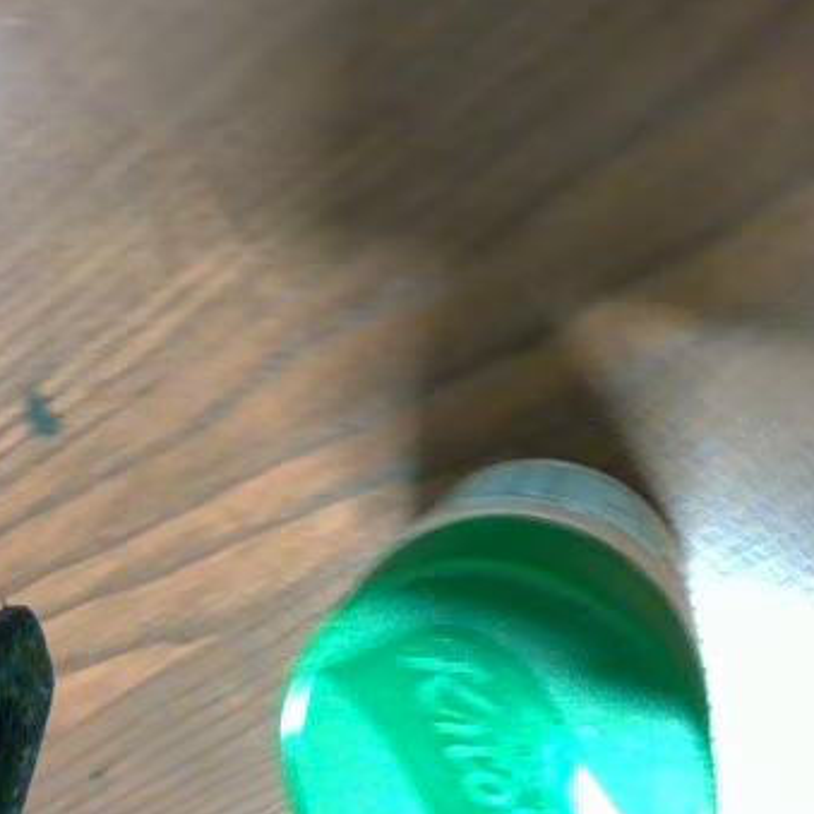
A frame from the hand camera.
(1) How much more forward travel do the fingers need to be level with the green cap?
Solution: 0.6cm
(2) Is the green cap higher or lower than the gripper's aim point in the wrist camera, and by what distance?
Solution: down 0.9cm
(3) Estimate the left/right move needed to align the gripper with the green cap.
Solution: right 0.9cm
